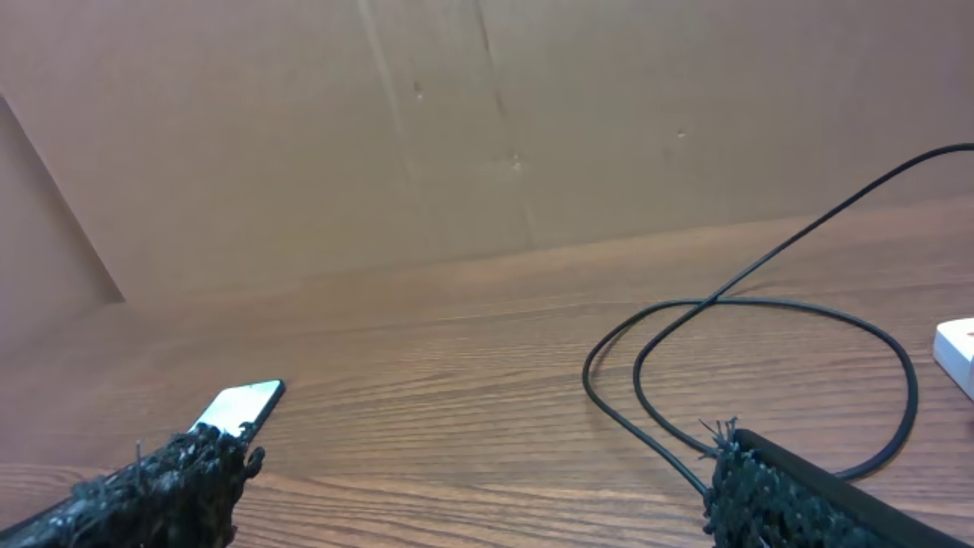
Query: Check whether the white adaptor block lies right of the TCP.
Result: Yes.
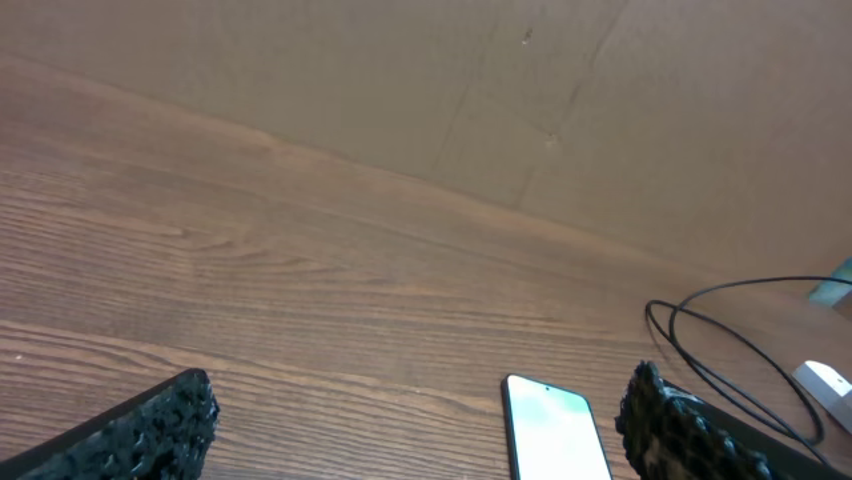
Query: Check whether the phone lies right of the TCP.
Result: Yes.
